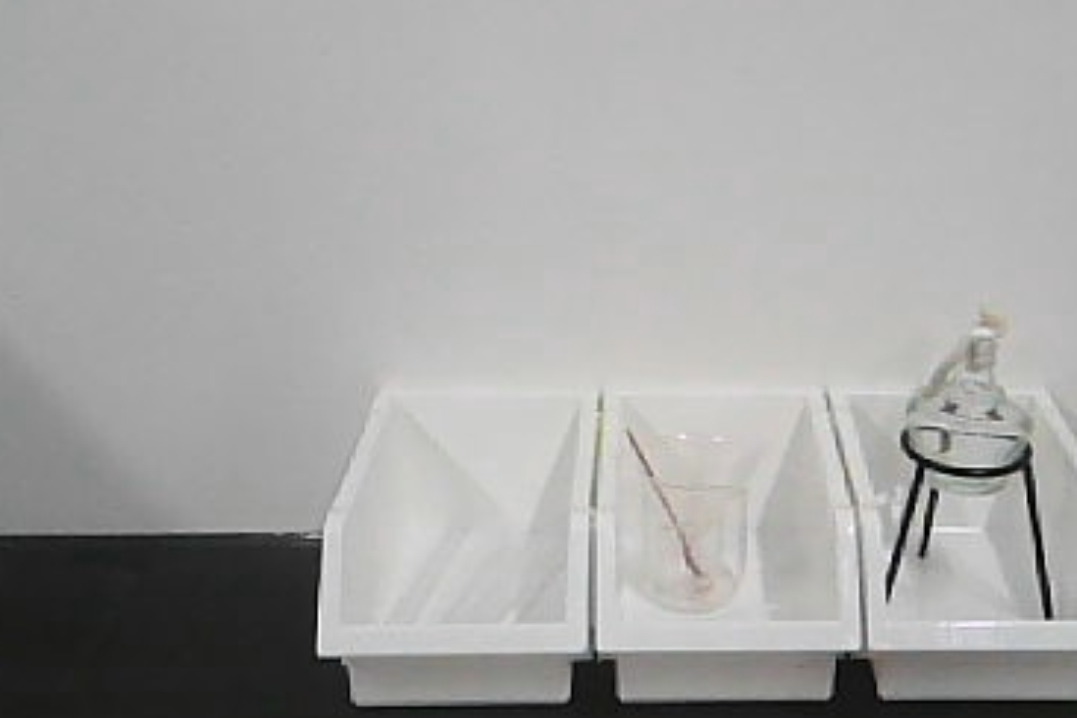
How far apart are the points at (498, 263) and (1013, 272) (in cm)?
34.8
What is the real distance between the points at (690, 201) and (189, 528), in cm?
43.6
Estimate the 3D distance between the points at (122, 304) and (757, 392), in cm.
44.0
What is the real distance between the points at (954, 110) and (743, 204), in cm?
15.0
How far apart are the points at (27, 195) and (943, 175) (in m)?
0.61
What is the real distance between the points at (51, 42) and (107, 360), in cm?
21.6
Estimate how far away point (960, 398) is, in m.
0.89
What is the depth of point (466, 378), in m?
1.01
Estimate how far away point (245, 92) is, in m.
0.93
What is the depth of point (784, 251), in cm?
97.9
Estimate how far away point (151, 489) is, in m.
1.04
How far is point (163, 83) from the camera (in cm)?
93.1
